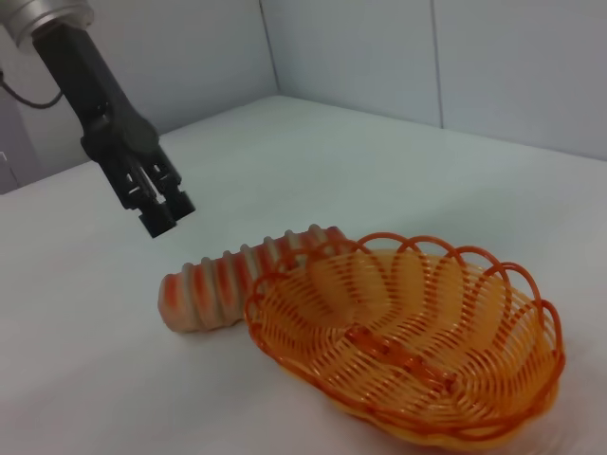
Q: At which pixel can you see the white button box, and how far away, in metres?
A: White button box not visible
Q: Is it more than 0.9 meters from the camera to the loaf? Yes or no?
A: No
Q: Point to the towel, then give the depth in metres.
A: Not found
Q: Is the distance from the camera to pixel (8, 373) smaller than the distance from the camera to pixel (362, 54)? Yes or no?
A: Yes
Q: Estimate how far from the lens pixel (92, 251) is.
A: ~0.605 meters
